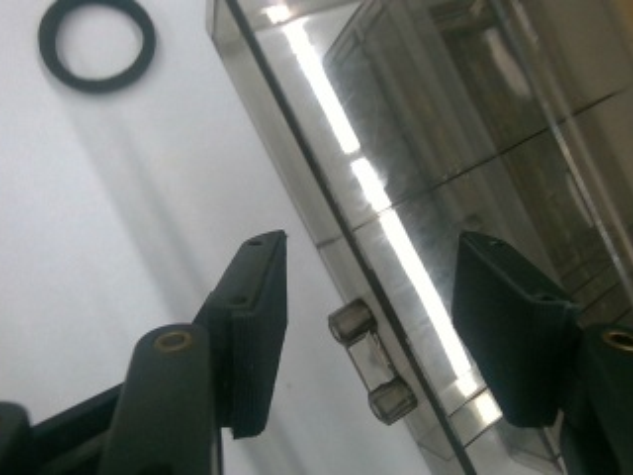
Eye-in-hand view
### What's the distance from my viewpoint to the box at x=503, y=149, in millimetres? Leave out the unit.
153

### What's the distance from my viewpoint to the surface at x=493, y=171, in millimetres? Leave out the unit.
160

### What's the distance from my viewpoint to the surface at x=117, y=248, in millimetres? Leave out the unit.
177

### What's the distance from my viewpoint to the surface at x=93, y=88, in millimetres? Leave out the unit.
181

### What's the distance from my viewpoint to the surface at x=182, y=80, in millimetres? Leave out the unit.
197

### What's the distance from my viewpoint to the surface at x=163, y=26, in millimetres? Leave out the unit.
197

